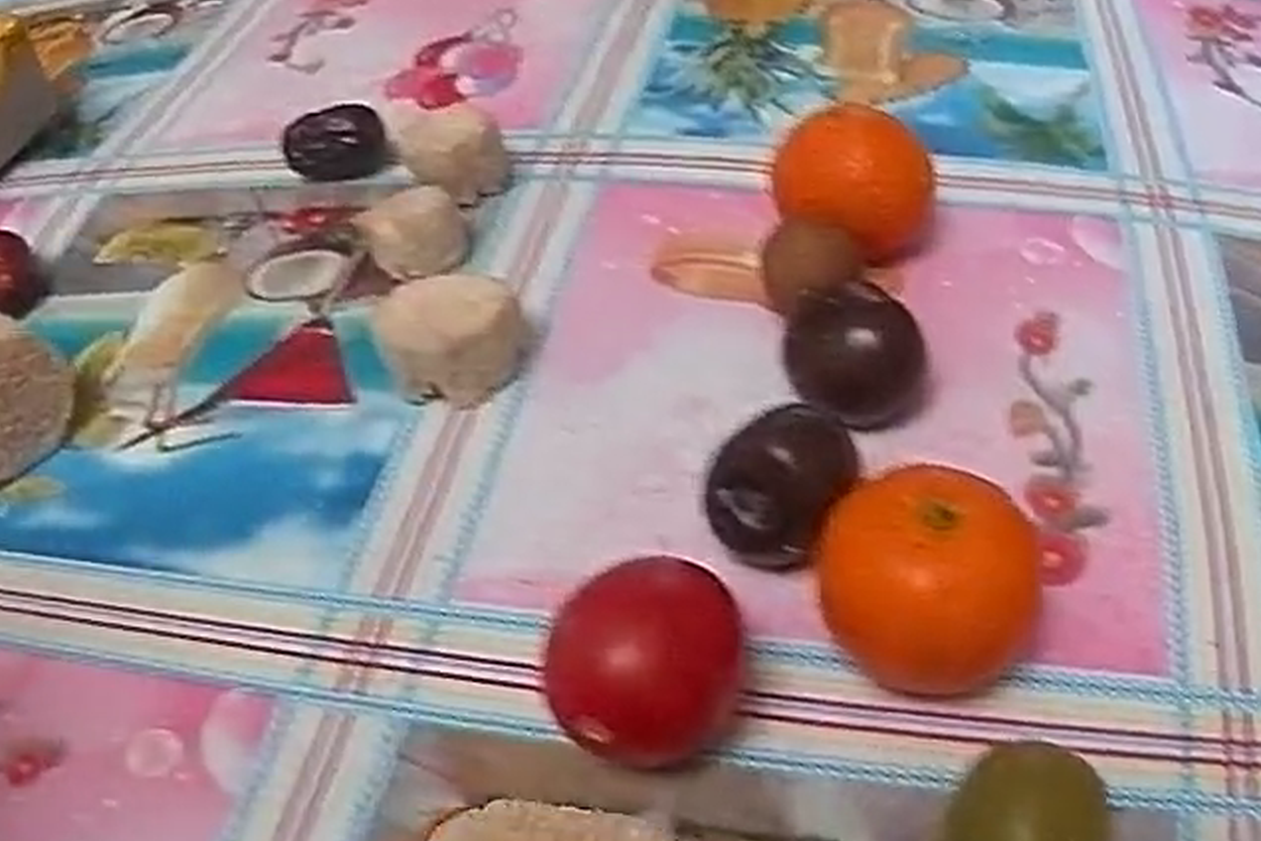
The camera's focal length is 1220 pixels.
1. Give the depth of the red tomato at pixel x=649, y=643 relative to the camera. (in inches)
Close to 6.6 inches.
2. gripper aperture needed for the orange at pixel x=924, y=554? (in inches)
Best guess: 1.3 inches.
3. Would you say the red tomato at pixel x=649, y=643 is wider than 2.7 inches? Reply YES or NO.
NO.
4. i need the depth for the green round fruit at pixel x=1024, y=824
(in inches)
Somewhere near 5.8 inches.
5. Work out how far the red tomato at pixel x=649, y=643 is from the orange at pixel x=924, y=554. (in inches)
Roughly 1.6 inches in a straight line.
